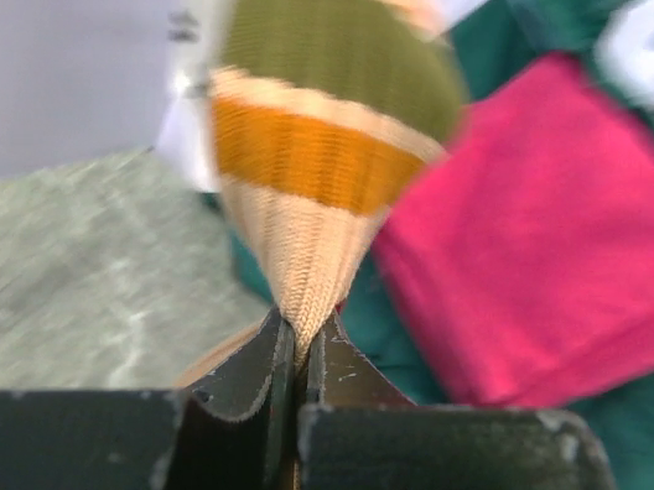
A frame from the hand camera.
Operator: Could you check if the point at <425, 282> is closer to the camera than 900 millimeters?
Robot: yes
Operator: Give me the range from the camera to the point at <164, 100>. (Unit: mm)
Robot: 641 millimeters
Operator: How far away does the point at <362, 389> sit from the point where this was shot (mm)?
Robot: 80 millimeters
